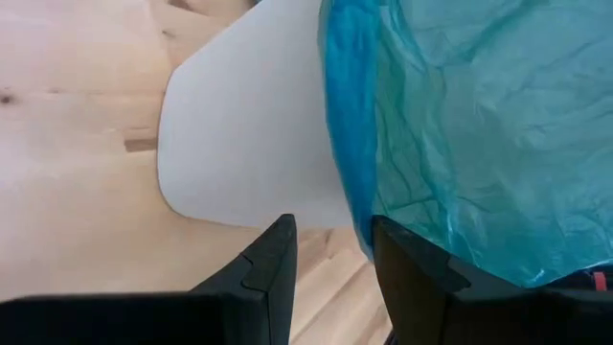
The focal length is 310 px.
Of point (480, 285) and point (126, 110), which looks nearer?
point (480, 285)

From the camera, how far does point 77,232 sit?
195 millimetres

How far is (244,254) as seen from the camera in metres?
0.07

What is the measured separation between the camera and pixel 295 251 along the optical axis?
0.307ft

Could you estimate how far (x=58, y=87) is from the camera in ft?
0.66

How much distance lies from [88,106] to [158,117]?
0.167 feet

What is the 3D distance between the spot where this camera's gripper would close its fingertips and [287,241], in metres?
0.03

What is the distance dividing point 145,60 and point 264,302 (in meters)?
0.26

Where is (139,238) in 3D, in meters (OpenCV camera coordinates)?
(-0.125, 0.045, 0.226)

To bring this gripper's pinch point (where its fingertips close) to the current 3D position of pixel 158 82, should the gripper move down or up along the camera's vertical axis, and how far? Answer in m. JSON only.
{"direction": "up", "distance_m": 0.098}

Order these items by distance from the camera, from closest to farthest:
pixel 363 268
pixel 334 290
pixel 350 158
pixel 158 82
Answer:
pixel 350 158 < pixel 158 82 < pixel 334 290 < pixel 363 268

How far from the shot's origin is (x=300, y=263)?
37.6cm

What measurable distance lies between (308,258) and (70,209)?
262 mm

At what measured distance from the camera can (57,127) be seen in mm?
196

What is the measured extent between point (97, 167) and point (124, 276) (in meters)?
0.08

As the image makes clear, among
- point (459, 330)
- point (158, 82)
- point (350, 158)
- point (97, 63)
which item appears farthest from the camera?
point (158, 82)

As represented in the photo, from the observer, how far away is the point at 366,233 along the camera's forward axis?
0.10 metres

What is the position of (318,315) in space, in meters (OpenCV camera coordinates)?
(0.012, 0.175, 0.388)

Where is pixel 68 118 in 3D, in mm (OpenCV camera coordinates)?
(-159, -38, 202)

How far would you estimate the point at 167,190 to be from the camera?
0.794ft

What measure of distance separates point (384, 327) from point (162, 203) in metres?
0.46

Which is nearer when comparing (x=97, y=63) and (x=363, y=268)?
(x=97, y=63)

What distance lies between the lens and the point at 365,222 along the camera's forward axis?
0.340ft

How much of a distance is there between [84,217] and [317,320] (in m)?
0.29

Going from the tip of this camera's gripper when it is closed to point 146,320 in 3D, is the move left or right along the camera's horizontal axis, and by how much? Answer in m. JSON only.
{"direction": "left", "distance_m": 0.029}

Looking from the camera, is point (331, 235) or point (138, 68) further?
point (331, 235)

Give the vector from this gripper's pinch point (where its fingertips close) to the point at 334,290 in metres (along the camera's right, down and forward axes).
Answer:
(0.025, 0.139, 0.318)
